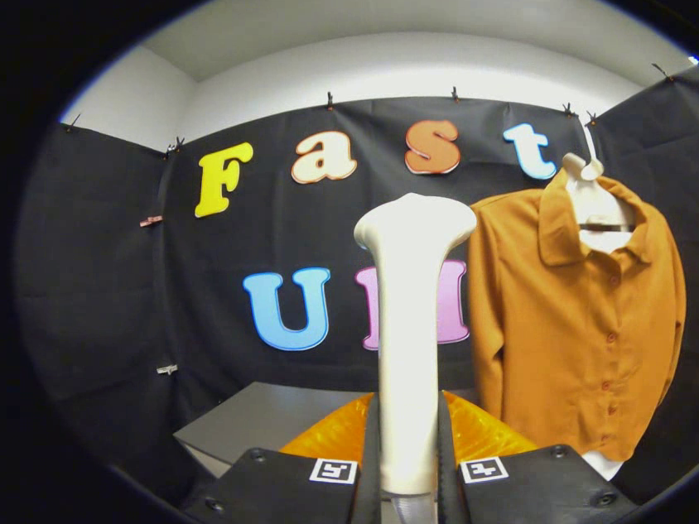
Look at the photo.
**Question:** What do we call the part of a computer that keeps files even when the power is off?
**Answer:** Storage, such as a hard drive or SSD

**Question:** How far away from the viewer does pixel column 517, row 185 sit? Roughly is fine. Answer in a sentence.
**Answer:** It's 81 centimetres away.

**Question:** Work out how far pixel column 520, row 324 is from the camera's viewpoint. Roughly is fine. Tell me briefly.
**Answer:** About 30 centimetres.

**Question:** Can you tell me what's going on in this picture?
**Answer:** A gripper holds a white object upright in front of a black curtain with colorful letters on it, while a mustard-brown button-up shirt hangs on the right.

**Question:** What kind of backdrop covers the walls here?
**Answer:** Black fabric held up by clips

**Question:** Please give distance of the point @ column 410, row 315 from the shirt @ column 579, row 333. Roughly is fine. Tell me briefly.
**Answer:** Somewhere around 33 centimetres.

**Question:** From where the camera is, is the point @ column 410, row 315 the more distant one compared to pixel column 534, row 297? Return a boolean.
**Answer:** false

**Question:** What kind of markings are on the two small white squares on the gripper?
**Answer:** They have black, blocky patterns like printed square tags.

